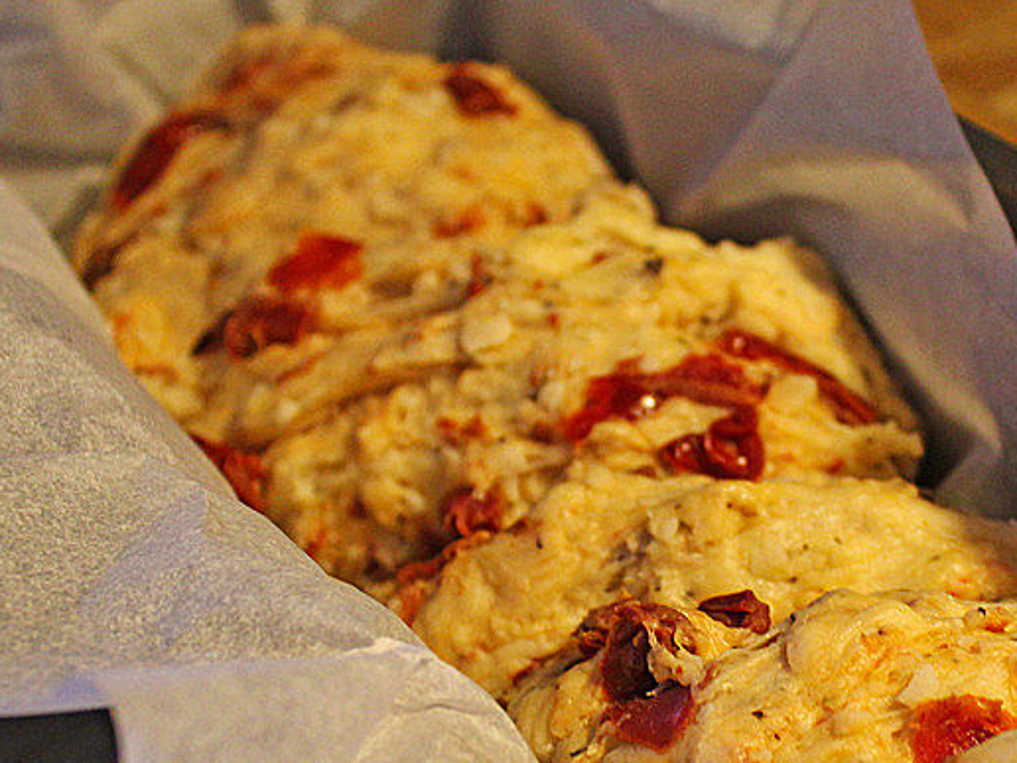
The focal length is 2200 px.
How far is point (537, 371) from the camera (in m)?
0.313
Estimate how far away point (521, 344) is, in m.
0.319
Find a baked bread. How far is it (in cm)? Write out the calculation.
Pixel: (454, 306)
Opposite edges: (93, 217), (909, 424)
Apparent size = √((909 - 93)² + (424 - 217)²) = 842 px
Real size ≈ 12.7 cm
Distance = focal length × real size / apparent size = 2200 × 12.7 / 842 = 33.2 cm
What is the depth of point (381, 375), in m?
0.322
